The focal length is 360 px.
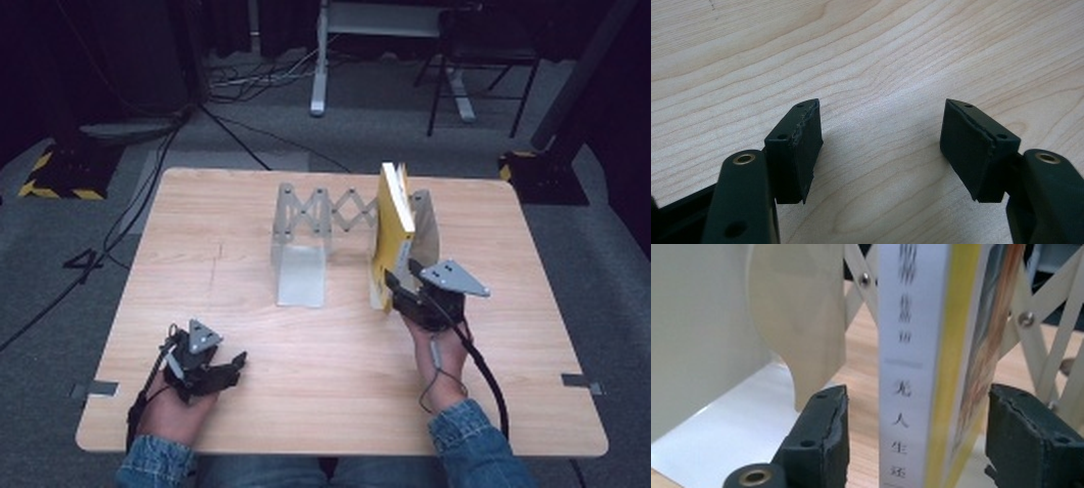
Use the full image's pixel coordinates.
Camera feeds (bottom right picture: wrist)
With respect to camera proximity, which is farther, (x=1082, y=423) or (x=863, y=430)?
(x=863, y=430)

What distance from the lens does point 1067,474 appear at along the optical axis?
0.069 meters

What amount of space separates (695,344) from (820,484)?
0.752 feet

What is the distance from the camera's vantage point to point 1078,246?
160.9cm

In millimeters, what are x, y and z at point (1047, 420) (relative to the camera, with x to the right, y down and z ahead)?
(41, 13, 78)

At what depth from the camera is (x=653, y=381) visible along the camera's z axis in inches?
9.63

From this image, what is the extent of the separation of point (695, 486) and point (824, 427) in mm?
184

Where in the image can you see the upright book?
(936, 354)

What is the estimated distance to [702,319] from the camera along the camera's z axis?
0.266 m

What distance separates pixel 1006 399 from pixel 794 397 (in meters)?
0.212

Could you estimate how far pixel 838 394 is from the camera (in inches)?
3.97

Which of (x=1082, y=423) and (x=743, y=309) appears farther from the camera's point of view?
(x=743, y=309)

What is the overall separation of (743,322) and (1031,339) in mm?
222

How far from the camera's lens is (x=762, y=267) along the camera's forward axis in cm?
20.9

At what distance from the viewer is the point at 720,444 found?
0.252m

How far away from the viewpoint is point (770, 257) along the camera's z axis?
21.0cm

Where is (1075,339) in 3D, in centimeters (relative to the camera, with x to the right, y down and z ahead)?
(22.8, -3.0, 37.6)

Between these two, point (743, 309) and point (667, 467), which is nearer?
point (667, 467)
